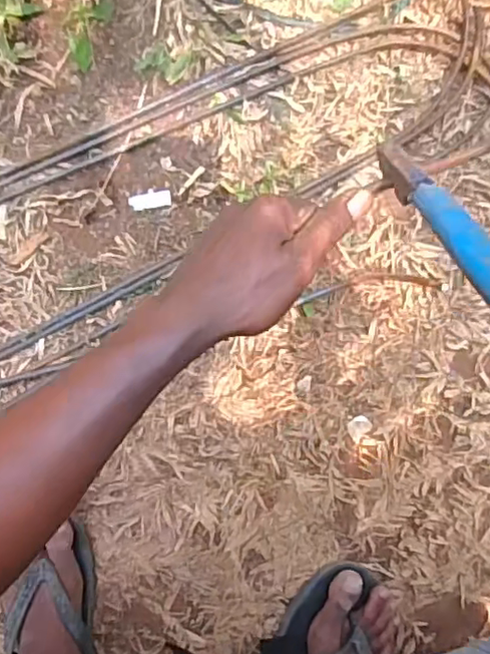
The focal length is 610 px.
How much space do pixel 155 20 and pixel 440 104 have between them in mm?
335

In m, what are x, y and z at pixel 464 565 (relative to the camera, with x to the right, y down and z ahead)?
(0.238, 0.264, 0.658)

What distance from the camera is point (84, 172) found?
71.9 cm

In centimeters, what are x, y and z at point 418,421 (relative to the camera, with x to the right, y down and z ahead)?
(18.8, 10.9, 67.7)

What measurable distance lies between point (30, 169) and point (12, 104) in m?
0.07

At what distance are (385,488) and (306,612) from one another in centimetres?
16.0

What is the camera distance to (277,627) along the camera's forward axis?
64.7 centimetres

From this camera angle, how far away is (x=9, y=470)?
313mm

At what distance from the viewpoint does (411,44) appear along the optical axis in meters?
0.76

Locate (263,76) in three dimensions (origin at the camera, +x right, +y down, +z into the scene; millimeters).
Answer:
(17, -276, 733)

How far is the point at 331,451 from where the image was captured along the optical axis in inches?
26.51

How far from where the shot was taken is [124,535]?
2.138 feet

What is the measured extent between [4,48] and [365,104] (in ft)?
1.35

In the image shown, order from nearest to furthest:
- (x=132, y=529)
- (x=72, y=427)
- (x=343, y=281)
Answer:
(x=72, y=427)
(x=132, y=529)
(x=343, y=281)

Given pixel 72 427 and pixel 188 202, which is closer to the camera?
pixel 72 427

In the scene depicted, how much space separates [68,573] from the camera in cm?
60.3

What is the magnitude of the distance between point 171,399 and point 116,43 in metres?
0.40

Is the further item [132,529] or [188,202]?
[188,202]

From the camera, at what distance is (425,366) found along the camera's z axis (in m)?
0.69

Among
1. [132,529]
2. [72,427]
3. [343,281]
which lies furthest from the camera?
[343,281]

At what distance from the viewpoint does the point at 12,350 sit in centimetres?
71.1

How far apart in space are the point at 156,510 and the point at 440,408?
0.33 m
